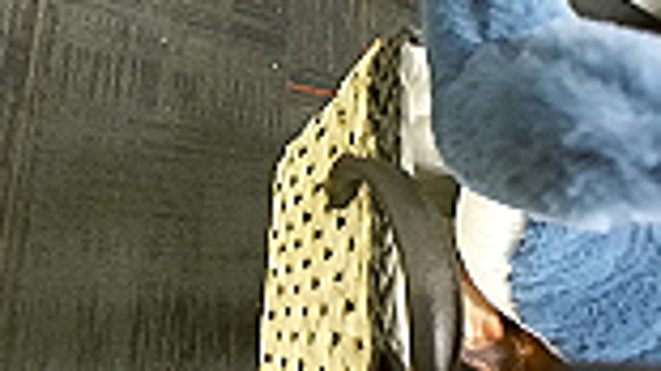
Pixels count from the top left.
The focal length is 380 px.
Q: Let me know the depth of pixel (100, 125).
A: 62.6 cm
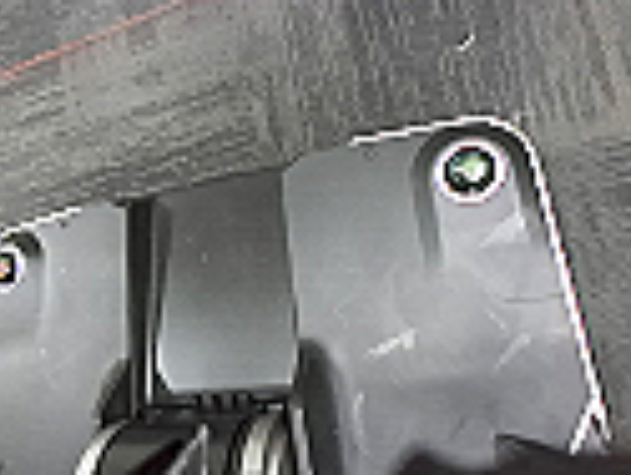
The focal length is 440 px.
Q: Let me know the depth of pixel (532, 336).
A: 36.2 cm
